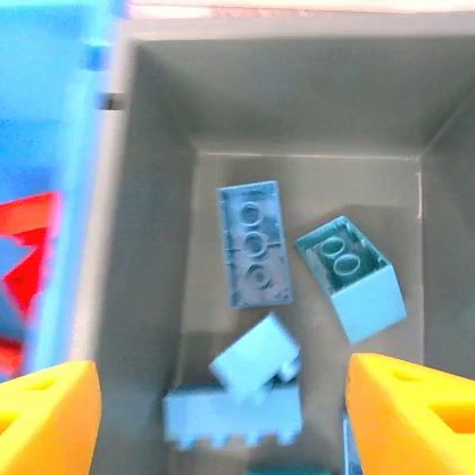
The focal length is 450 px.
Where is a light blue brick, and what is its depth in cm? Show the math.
Location: (265, 353)
Edge pixels: (226, 388), (291, 338)
Apparent span = √((291 - 226)² + (388 - 338)²) = 82 px
Physical span ≈ 3.3 cm
Depth = focal length · physical span / apparent span = 450 · 3.3 / 82 = 18.1 cm
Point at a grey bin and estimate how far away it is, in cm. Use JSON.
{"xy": [414, 124], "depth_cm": 20.8}
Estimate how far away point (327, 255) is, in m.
0.23
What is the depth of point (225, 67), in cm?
17.4
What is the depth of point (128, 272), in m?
0.16
